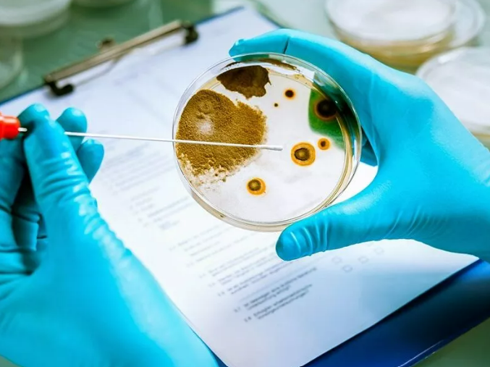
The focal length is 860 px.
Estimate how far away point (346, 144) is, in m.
0.434
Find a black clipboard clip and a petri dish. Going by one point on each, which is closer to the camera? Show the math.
Black clipboard clip: at (117, 53), depth ≈ 55.9 cm
Petri dish: at (266, 120), depth ≈ 43.4 cm
Comparison: 43.4 < 55.9
Closer: petri dish
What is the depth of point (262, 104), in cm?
43.8
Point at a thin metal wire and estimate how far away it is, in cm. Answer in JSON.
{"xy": [169, 140], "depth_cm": 40.3}
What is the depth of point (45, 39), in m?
0.603
